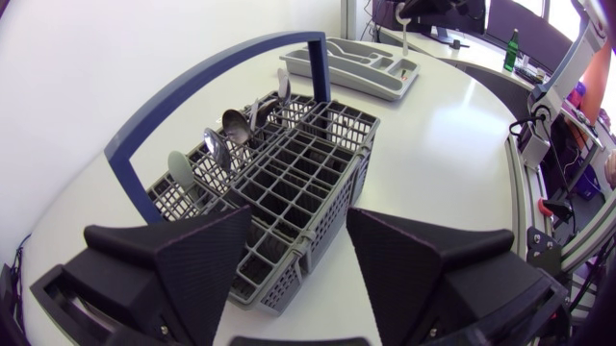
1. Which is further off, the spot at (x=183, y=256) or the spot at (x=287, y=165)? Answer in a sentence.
The spot at (x=287, y=165), it's more distant.
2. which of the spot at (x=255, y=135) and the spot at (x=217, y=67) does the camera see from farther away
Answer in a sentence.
I'd go with the spot at (x=255, y=135).
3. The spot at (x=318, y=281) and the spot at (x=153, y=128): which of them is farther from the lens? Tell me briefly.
Probably the spot at (x=318, y=281).
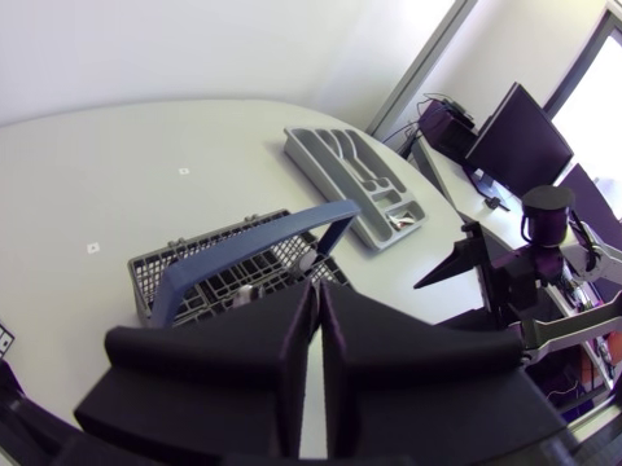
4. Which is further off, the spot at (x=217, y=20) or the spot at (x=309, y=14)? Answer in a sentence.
The spot at (x=309, y=14), it's more distant.
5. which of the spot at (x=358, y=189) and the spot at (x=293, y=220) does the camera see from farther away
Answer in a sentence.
I'd go with the spot at (x=358, y=189).
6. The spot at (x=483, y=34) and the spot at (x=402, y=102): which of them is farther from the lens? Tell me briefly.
Probably the spot at (x=483, y=34).
